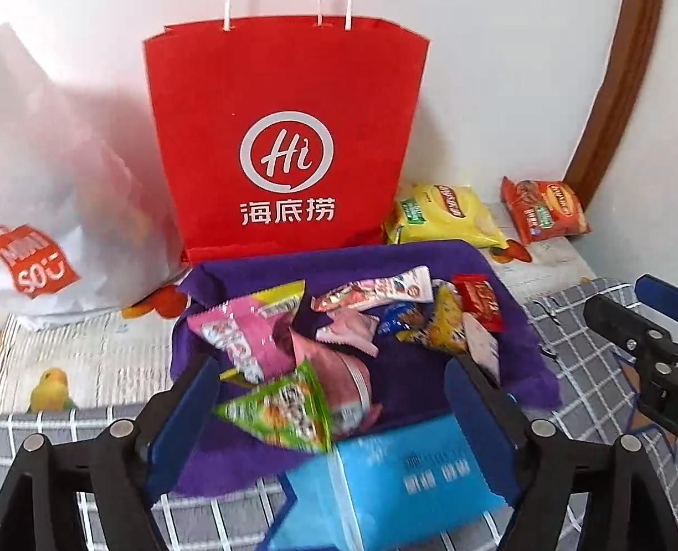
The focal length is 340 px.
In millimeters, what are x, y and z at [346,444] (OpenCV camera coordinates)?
(6, 116, 215)

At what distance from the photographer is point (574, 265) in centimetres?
46.8

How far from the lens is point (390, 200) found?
0.351m

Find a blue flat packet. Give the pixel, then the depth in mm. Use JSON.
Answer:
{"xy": [394, 488], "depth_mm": 191}

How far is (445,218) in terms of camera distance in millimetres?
432

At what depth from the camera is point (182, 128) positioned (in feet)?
0.790

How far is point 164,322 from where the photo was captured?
330 millimetres

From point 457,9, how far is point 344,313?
382mm

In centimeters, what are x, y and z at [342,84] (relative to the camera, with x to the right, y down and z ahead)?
(0.3, -15.5, 24.5)

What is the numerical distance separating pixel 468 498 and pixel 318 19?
1.409 feet

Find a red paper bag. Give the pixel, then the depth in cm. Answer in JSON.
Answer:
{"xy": [283, 132], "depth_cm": 27.0}

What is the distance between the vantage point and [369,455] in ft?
0.677

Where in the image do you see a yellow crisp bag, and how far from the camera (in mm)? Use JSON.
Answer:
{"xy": [443, 213], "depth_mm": 436}

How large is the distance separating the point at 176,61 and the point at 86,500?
36.8cm

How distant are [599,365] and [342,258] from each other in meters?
0.358

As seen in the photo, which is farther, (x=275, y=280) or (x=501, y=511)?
(x=275, y=280)

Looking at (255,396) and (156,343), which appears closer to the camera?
(255,396)

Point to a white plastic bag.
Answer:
(22, 171)

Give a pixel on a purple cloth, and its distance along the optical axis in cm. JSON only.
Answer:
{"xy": [515, 321], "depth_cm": 32.6}

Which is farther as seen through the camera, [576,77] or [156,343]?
[576,77]

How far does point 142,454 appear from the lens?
0.062 m

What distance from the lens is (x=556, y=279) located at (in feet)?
1.431

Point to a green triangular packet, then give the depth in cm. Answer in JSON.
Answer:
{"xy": [283, 409], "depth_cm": 21.4}
